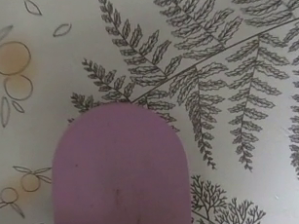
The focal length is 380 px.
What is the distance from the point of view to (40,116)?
12.8cm

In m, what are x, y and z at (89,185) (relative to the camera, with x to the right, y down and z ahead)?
(-0.021, 0.026, 0.129)

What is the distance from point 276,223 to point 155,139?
0.053 meters

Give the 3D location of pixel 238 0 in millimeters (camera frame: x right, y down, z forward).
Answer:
(29, -37, 135)

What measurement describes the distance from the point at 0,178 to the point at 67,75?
0.043 m

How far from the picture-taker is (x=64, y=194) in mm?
129

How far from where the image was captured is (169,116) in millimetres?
133

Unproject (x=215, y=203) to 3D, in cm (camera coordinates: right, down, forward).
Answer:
(2.3, 3.2, 13.6)

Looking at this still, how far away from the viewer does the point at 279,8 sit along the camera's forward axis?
0.448ft

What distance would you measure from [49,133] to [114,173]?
0.027 meters

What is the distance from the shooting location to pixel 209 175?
0.445 feet

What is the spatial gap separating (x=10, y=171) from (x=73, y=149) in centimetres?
2.4

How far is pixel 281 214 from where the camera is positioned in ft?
0.457

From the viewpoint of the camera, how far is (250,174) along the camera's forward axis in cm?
13.7

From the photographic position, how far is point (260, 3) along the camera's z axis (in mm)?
136

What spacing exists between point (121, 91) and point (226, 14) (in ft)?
0.142

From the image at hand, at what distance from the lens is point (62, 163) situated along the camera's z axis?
12.9 cm

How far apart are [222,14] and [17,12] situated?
0.069 meters
